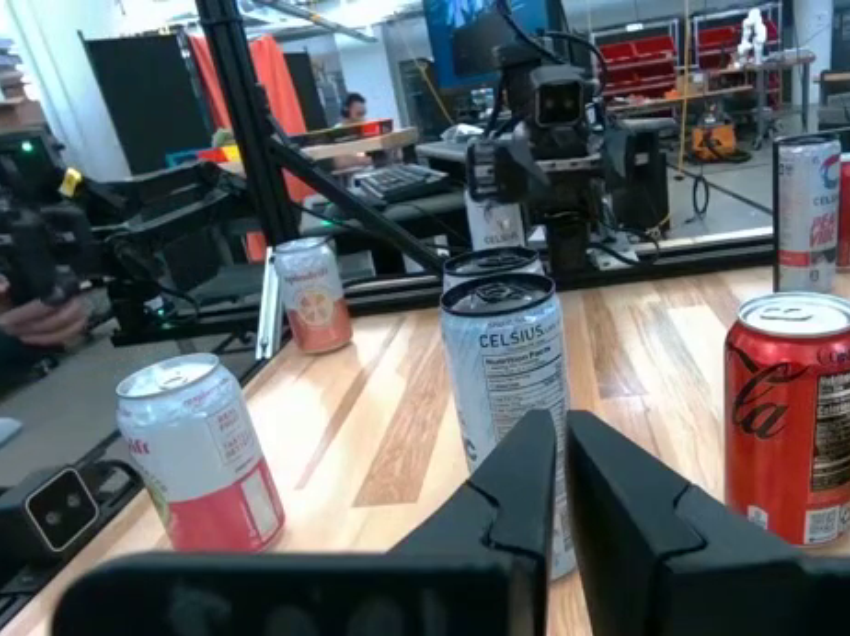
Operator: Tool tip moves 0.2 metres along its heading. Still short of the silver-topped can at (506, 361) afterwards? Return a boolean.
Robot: False
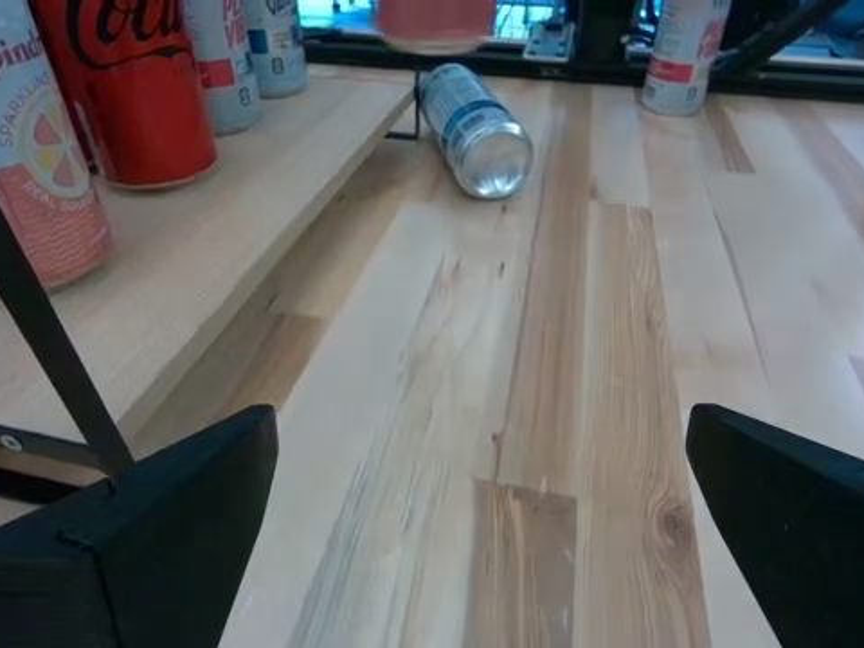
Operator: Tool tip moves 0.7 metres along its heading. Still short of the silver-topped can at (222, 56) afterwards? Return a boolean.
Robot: False
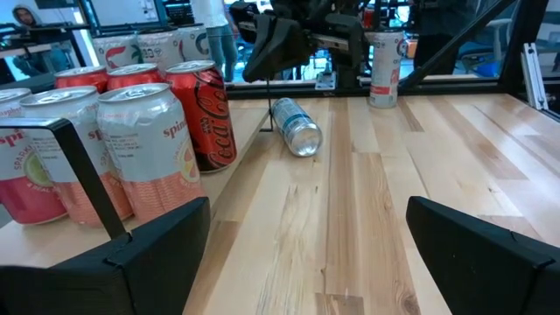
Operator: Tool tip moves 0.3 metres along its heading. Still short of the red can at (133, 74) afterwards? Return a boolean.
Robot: False
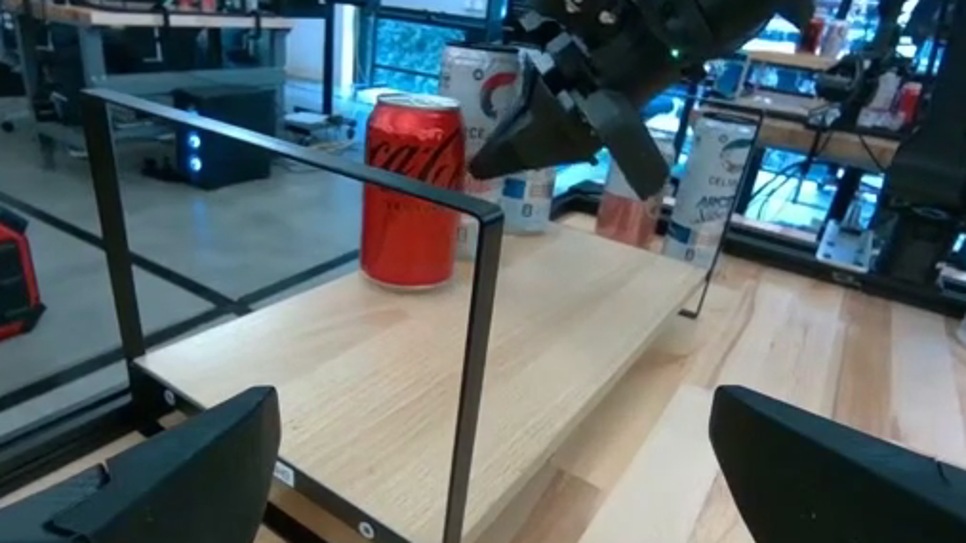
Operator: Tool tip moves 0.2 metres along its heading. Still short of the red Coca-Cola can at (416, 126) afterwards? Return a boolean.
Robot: True
